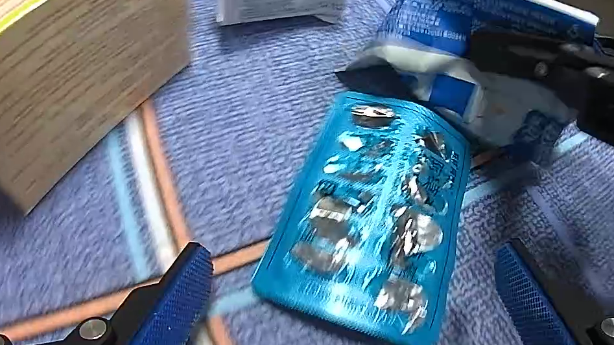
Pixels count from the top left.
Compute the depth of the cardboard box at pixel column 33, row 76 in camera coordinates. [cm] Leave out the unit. 9.7
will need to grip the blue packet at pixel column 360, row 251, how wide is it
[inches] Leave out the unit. 2.4
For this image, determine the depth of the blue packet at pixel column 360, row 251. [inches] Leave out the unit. 5.0
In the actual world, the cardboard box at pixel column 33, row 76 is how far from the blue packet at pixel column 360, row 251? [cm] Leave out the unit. 12.5
